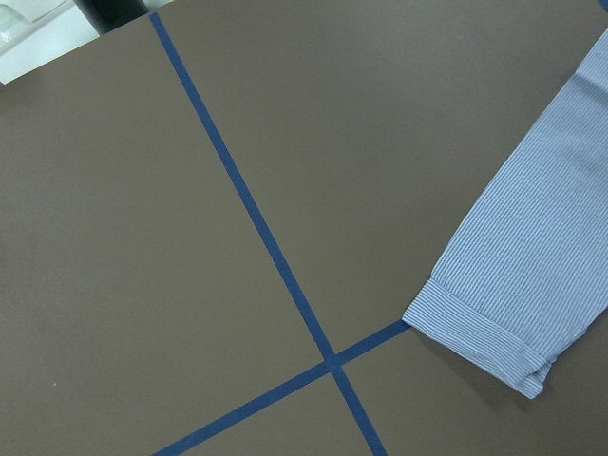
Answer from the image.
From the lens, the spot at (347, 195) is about 40.4cm away.
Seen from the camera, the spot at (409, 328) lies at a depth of 37.2cm.
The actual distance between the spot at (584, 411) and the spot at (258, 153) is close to 35.0cm.
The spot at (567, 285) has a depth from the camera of 36.9cm.
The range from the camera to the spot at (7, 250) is 41.5cm.
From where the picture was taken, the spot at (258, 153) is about 42.1cm away.
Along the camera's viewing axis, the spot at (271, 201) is 40.8cm out.
